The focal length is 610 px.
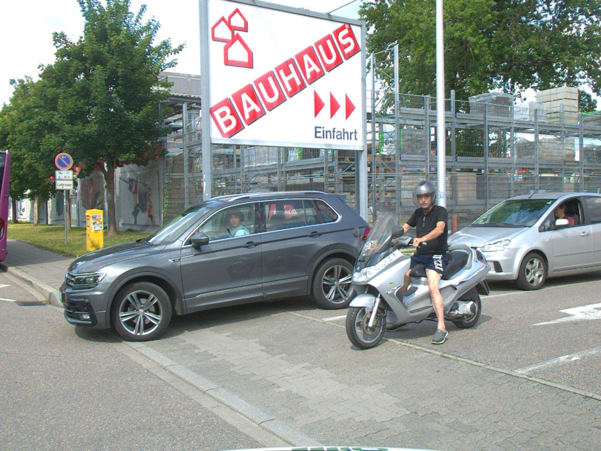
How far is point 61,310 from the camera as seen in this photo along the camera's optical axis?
9707 mm

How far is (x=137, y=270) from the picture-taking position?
7354 mm

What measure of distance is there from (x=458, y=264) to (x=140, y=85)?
2074cm

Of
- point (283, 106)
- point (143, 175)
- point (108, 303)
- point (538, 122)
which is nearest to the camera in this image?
point (108, 303)

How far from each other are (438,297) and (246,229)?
295cm

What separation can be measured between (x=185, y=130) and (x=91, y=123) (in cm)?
391

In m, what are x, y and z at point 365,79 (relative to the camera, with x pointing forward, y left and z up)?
(14.42, -1.54, 3.32)

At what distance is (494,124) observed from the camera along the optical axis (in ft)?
60.2

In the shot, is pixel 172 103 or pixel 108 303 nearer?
pixel 108 303

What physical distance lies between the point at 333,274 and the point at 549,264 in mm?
4168

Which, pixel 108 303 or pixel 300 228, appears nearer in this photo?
pixel 108 303

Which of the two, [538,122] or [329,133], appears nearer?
[329,133]

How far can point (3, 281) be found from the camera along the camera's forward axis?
13.9 metres

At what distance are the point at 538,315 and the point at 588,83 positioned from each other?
25.0 meters

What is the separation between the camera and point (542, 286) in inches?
395

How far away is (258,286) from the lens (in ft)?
26.3

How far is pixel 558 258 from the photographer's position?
34.0 feet

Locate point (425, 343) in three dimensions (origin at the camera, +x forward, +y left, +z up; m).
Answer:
(6.30, -1.29, -1.17)

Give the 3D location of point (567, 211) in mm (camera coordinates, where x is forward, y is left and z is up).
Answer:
(11269, -4984, 247)

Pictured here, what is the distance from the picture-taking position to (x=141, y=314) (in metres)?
7.49

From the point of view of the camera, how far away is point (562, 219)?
10.4 meters

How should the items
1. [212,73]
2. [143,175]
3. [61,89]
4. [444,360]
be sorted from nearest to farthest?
[444,360]
[212,73]
[61,89]
[143,175]

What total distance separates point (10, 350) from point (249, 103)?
293 inches
